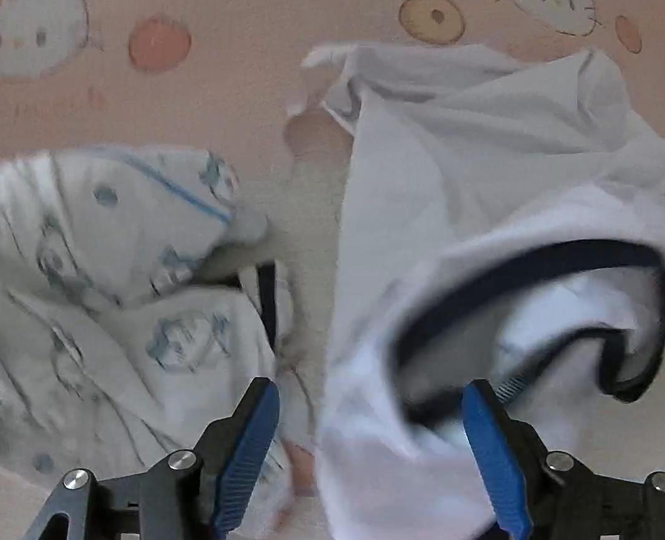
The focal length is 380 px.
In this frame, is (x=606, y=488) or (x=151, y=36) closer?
(x=606, y=488)

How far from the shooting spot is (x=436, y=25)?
306 millimetres

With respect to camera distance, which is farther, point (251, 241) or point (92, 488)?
point (251, 241)

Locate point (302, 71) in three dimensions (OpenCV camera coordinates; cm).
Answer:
(-2.9, -17.0, 29.7)

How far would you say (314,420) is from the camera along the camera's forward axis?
18.6 cm

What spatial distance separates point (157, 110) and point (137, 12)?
0.11 meters

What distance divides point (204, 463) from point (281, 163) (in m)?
0.23

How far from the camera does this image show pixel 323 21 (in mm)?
296

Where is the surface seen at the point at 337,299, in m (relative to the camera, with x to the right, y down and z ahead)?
(0.003, 0.017, 0.214)

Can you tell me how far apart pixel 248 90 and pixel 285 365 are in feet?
0.76

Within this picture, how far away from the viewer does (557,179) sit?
24.3 centimetres

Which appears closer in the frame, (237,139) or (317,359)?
(317,359)

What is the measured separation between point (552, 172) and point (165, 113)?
0.32 m

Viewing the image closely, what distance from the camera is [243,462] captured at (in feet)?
0.27

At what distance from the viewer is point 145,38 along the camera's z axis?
11.13 inches

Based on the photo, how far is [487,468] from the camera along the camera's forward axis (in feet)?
0.27

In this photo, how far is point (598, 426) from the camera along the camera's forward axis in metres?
0.18
